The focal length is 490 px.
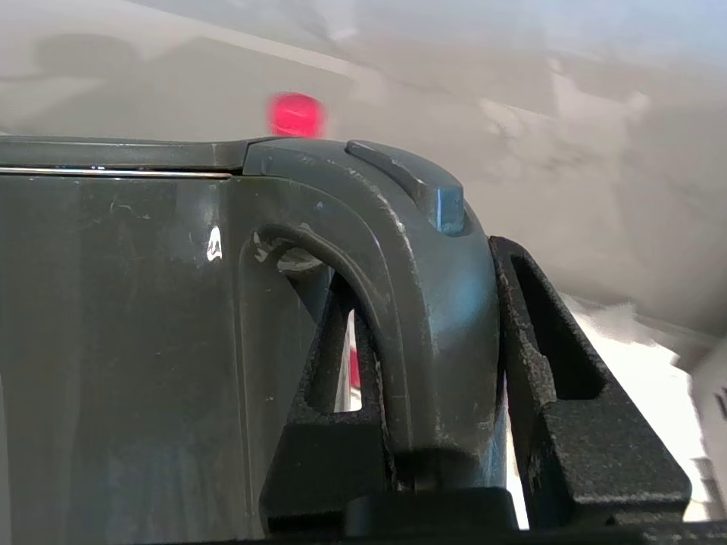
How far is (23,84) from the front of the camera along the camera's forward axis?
474mm

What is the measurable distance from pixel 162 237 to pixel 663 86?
1.231 ft

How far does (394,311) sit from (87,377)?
9.8cm

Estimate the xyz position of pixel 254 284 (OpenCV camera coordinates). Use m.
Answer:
(-0.027, 0.003, 0.126)

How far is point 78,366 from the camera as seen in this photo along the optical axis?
0.464ft

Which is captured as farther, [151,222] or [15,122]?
[15,122]

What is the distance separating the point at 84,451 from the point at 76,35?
416 mm

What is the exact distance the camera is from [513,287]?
0.346 feet

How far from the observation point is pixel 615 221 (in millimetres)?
424

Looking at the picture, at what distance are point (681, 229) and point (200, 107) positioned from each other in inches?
17.49

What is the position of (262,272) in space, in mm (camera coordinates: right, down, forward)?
(-25, 0, 125)

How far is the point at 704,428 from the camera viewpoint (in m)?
0.357

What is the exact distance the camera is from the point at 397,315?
0.309 feet

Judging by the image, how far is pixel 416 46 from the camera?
37.3 cm

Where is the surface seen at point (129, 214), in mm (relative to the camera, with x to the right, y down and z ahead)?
(-59, -15, 127)

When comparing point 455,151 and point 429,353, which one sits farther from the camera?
point 455,151

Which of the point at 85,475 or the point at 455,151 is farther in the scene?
the point at 455,151

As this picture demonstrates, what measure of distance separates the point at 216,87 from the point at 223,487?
37.7 cm

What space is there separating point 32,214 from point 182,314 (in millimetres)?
47

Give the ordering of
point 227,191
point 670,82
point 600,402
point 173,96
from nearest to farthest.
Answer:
1. point 600,402
2. point 227,191
3. point 670,82
4. point 173,96

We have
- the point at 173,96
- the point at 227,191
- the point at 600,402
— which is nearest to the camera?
the point at 600,402

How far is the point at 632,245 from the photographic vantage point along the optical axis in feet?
1.423

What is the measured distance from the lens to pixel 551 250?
1.506ft
